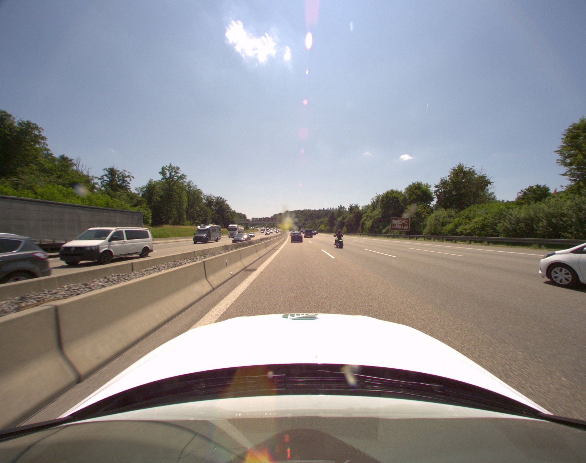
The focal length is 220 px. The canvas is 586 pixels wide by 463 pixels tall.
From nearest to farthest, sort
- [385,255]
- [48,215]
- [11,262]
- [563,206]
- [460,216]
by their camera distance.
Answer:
[11,262] < [385,255] < [48,215] < [563,206] < [460,216]

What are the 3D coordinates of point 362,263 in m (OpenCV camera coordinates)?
(2.99, 1.50, 10.09)

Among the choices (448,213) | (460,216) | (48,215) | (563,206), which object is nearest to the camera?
(48,215)

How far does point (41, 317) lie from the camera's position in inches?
83.5

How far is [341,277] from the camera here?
714 cm

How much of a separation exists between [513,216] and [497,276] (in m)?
21.9

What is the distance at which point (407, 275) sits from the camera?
23.7 feet

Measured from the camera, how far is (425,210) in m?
46.4

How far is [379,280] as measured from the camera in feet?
21.7

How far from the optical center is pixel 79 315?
98.5 inches

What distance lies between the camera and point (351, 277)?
281 inches

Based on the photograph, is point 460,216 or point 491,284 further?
point 460,216

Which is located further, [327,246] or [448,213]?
[448,213]

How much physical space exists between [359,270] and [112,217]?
76.6 ft

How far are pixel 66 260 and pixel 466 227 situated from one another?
3698 centimetres

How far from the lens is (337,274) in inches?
302

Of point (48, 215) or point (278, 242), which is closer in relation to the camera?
point (48, 215)

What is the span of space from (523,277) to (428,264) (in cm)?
303

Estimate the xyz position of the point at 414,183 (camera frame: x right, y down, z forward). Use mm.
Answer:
(27520, -10768, 51254)

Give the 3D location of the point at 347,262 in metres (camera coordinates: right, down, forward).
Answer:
(2.42, 1.51, 10.52)

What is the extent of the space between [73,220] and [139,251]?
312 inches

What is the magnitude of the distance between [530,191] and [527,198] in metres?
0.78

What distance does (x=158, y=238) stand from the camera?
52.6 ft
